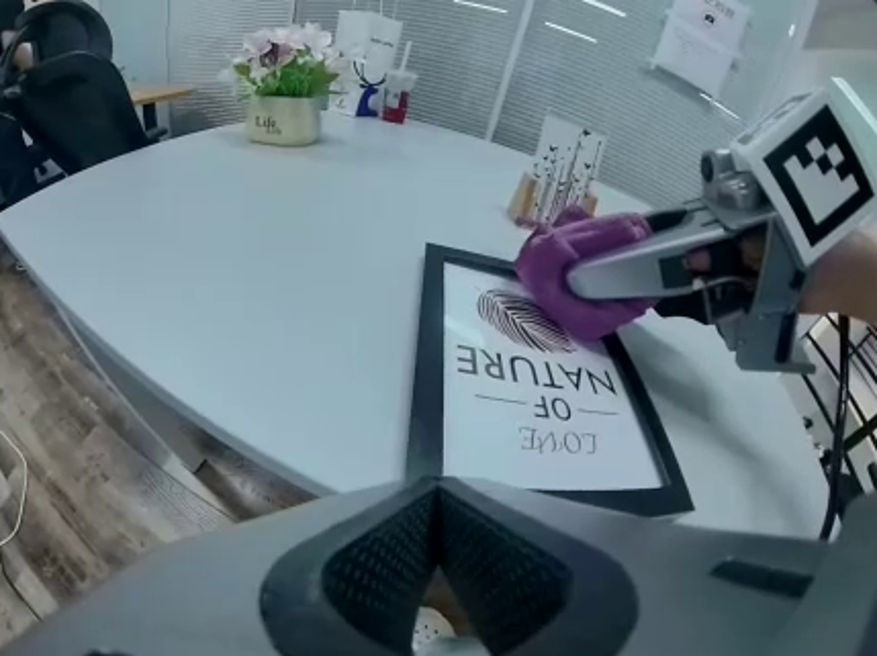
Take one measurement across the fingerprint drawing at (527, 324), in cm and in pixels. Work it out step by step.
Real size ≈ 7.4 cm
Opposite edges: (483, 295), (570, 352)
Apparent size = √((570 - 483)² + (352 - 295)²) = 104 px
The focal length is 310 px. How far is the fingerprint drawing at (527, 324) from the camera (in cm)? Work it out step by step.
Distance = focal length × real size / apparent size = 310 × 7.4 / 104 = 22.1 cm
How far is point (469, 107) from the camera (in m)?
1.153
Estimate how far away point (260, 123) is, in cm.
40.1
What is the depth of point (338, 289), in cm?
20.3
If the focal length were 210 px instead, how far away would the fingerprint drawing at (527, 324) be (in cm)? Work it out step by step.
Distance = focal length × real size / apparent size = 210 × 7.4 / 104 = 14.9 cm
